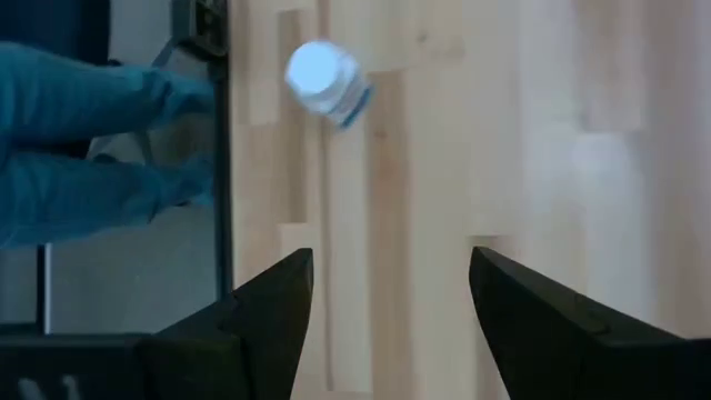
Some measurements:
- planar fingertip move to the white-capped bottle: 37 mm to the left, 50 mm up
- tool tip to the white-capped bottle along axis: 176 mm
